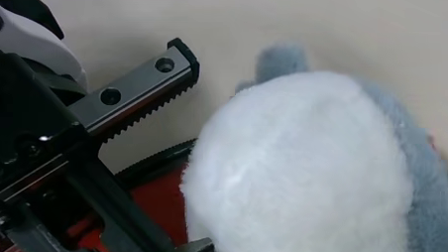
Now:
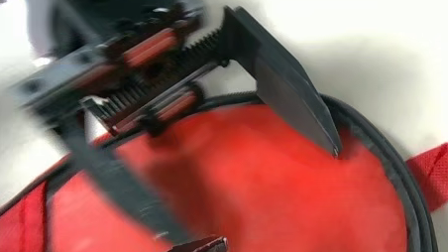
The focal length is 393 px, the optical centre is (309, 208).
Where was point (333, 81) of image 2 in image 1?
hidden
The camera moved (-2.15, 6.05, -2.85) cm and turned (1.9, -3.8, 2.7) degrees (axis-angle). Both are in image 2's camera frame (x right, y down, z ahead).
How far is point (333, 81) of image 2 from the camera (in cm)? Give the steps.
In image 1: hidden, so can't triangulate
Depth: about 20.0 cm
